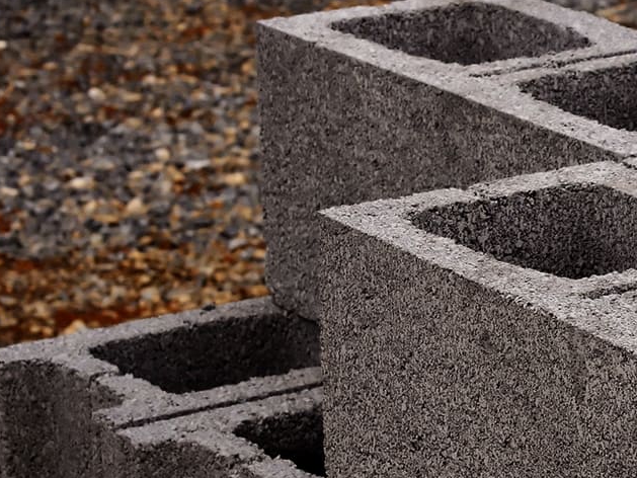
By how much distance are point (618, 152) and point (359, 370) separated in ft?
2.59

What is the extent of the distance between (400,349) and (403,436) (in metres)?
0.20

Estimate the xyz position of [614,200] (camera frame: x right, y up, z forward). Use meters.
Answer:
(0.61, 0.08, 4.94)

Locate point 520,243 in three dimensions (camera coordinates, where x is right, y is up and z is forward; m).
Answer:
(0.41, -0.01, 4.95)

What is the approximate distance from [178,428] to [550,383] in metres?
2.08

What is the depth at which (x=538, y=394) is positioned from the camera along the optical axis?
4359mm

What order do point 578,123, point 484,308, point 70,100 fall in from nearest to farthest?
point 484,308, point 578,123, point 70,100

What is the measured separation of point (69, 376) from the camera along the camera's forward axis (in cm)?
680

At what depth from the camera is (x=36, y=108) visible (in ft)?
40.8

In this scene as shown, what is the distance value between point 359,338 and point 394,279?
27 centimetres

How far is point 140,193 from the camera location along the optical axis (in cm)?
1119

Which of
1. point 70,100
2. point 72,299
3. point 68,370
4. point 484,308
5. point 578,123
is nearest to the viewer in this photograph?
point 484,308

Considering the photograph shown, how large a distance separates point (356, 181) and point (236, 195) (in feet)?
15.5

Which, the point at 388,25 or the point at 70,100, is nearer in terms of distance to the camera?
the point at 388,25

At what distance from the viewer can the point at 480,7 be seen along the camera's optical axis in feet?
22.7

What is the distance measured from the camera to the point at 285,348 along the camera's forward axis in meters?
7.18

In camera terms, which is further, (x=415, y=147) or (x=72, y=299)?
(x=72, y=299)

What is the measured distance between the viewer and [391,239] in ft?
15.2

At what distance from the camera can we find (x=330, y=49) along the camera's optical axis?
20.8 ft

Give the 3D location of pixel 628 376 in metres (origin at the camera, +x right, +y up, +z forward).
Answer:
(0.52, -0.23, 4.08)

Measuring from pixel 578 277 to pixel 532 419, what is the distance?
0.68m

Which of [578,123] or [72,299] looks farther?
[72,299]

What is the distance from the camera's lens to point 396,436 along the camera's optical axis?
15.9 ft
